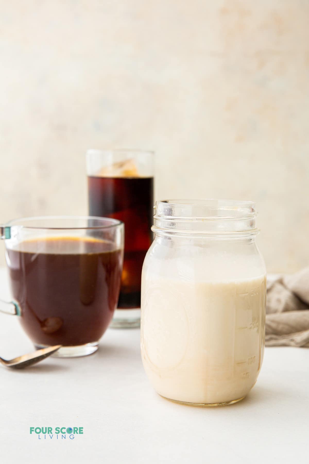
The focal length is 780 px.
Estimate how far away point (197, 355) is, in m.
0.479
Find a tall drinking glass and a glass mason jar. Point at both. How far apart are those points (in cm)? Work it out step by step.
Tall drinking glass: at (126, 206), depth ≈ 66.6 cm
Glass mason jar: at (203, 302), depth ≈ 47.8 cm
Gap in the image plane ≈ 8.4 cm
Depth gap = 66.6 - 47.8 = 18.8 cm
Total distance = sqrt(gap in the image plane^2 + depth gap^2) = sqrt(8.4^2 + 18.8^2) = 20.6 cm
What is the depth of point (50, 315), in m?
0.571
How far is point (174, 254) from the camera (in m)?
0.494
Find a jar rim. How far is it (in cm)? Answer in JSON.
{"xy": [205, 216], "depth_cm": 49.4}
